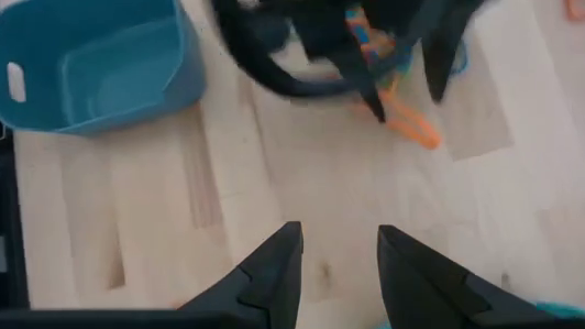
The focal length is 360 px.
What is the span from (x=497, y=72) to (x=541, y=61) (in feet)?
0.110

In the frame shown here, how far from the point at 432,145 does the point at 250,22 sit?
16.7 centimetres

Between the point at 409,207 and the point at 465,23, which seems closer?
the point at 465,23

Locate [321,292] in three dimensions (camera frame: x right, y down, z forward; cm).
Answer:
(2.2, 9.8, 26.8)

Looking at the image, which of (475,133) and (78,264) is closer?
(475,133)

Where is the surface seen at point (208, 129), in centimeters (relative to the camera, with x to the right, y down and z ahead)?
(-7.1, -3.0, 30.7)

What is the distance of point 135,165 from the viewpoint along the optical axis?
31.5 cm

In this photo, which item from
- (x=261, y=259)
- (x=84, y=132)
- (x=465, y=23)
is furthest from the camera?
(x=84, y=132)

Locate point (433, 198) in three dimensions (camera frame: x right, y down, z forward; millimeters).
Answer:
(107, 26, 264)

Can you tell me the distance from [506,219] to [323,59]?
17.9 centimetres

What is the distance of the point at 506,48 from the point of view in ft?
0.892

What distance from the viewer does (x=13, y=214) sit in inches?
12.93

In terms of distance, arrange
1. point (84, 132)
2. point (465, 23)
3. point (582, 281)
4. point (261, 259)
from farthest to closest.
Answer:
point (84, 132)
point (582, 281)
point (465, 23)
point (261, 259)

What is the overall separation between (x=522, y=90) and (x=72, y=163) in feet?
1.259

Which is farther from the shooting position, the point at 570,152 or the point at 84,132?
the point at 84,132

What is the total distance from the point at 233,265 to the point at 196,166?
88 mm

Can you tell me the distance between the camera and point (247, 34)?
184 mm

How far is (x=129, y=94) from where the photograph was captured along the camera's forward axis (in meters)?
0.325

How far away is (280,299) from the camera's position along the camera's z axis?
66mm

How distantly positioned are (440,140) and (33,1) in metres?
0.332

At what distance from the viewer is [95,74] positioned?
1.095 ft

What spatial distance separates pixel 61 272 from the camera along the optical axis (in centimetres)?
31.2

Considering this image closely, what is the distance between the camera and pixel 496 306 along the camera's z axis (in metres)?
0.058
